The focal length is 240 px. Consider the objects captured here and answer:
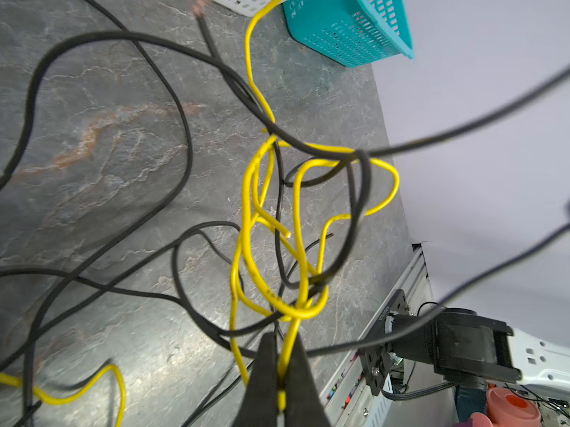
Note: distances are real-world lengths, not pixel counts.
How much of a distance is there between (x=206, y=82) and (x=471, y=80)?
1.911 feet

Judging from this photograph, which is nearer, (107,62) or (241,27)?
(107,62)

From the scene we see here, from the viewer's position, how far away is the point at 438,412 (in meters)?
0.555

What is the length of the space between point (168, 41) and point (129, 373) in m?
0.226

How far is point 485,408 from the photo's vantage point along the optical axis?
64.3cm

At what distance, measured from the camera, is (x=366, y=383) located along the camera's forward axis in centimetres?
35.4

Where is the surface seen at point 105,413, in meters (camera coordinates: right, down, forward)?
(-0.103, 0.107, 0.135)

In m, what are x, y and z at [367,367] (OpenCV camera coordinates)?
(0.115, 0.204, 0.349)

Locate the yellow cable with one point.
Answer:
(296, 207)

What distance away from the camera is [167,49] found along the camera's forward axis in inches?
7.61

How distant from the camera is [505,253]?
56.5cm

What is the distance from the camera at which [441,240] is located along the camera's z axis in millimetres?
628

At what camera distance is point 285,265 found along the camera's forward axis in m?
0.261

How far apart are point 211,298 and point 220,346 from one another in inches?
1.40

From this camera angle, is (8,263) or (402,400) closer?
(8,263)

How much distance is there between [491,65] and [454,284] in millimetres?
475

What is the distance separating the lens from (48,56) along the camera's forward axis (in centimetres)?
13.6

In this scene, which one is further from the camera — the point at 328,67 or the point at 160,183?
the point at 328,67
